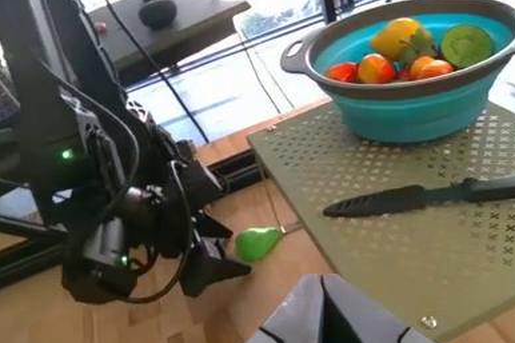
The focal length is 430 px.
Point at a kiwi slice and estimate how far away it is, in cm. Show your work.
Position in the image: (467, 42)
Edges: (443, 56), (487, 34)
Span in pixels = √((487 - 443)² + (56 - 34)²) = 49 px
Real span ≈ 4.8 cm
Distance = focal length × real span / span in pixels = 430 × 4.8 / 49 = 42.1 cm
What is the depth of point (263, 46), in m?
3.549
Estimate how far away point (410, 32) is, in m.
0.434
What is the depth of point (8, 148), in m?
0.839
